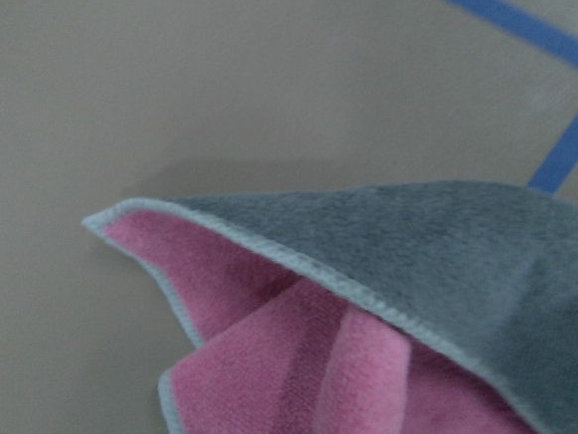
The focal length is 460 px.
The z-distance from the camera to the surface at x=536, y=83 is 18 centimeters.
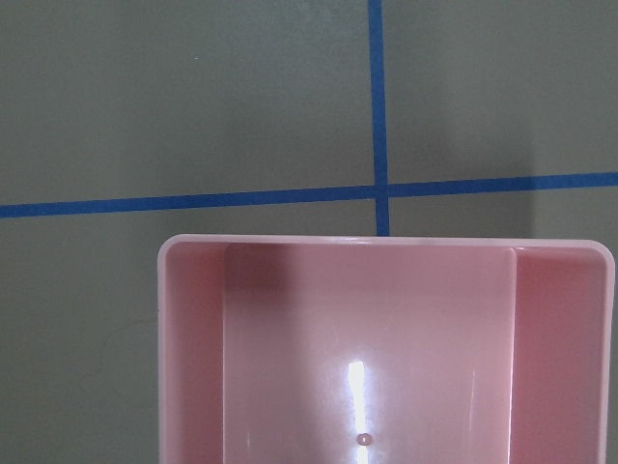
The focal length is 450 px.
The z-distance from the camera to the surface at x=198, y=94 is 35 centimeters.
